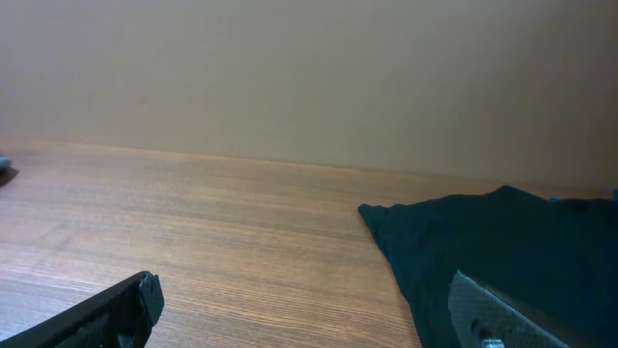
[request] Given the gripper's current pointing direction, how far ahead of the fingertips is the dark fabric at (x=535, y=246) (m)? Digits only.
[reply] 0.251
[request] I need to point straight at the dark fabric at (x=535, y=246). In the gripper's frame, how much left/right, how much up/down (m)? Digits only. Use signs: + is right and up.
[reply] 0.290, -0.177
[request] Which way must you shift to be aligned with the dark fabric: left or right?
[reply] right
